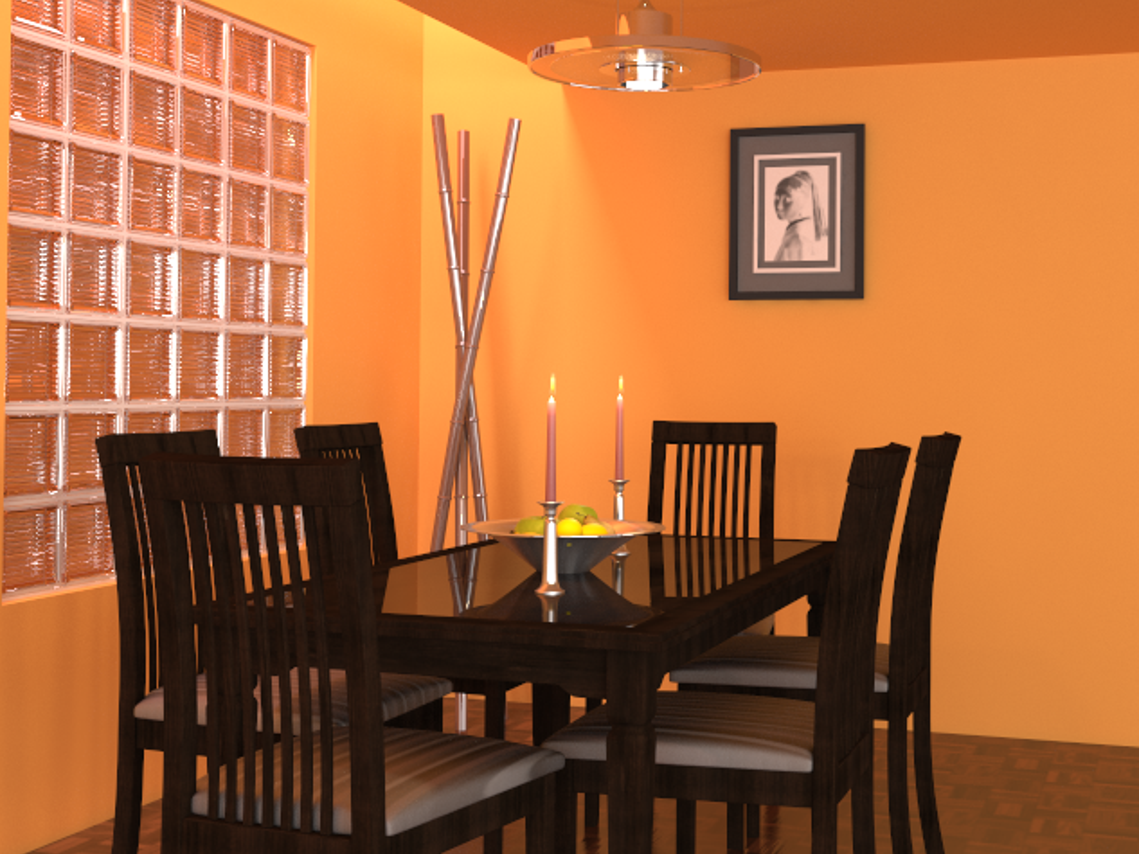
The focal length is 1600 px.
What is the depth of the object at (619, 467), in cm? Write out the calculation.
Opposite edges: (617, 396), (624, 557)
True size ≈ 29.2 cm
Apparent size = √((624 - 617)² + (557 - 396)²) = 161 px
Depth = focal length · true size / apparent size = 1600 · 29.2 / 161 = 290.2 cm
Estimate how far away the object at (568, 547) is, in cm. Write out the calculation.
Opposite edges: (468, 528), (664, 529)
True size ≈ 32.2 cm
Apparent size = √((664 - 468)² + (529 - 528)²) = 196 px
Depth = focal length · true size / apparent size = 1600 · 32.2 / 196 = 262.9 cm
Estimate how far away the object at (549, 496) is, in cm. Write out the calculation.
Opposite edges: (551, 376), (551, 596)
True size ≈ 32.3 cm
Apparent size = 596 - 376 = 220 px
Depth = focal length · true size / apparent size = 1600 · 32.3 / 220 = 234.9 cm
